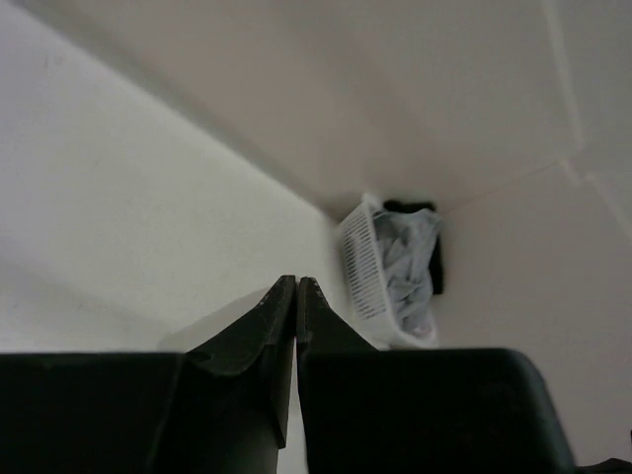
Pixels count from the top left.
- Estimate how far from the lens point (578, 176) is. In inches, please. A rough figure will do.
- Roughly 33 inches
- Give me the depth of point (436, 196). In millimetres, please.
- Roughly 950 millimetres
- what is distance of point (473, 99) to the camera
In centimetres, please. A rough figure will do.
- Roughly 70 centimetres
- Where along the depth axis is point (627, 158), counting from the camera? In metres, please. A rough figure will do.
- Roughly 0.78 metres
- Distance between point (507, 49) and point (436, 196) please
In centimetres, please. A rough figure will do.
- Roughly 39 centimetres
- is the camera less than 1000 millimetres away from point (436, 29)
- Yes
